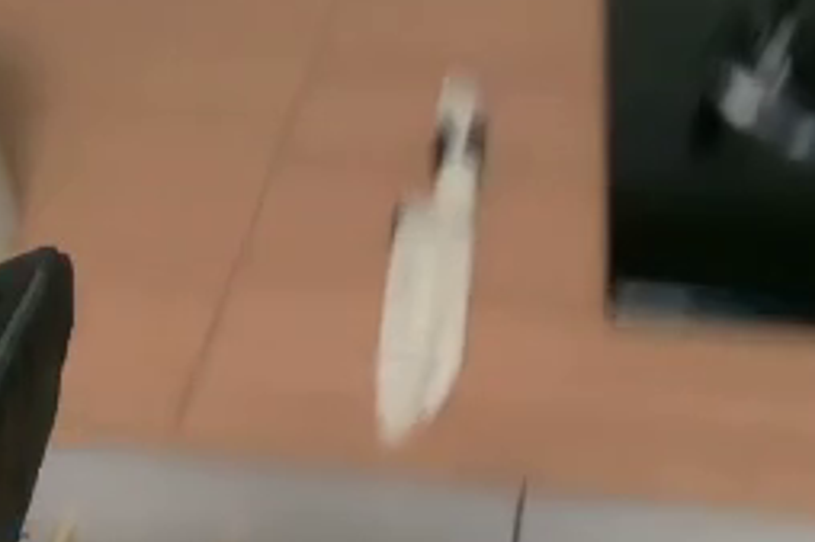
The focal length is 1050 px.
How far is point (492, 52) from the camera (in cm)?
68.7
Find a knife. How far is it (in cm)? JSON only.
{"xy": [437, 219], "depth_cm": 54.7}
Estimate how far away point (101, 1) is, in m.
0.735
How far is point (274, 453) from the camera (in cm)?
47.0
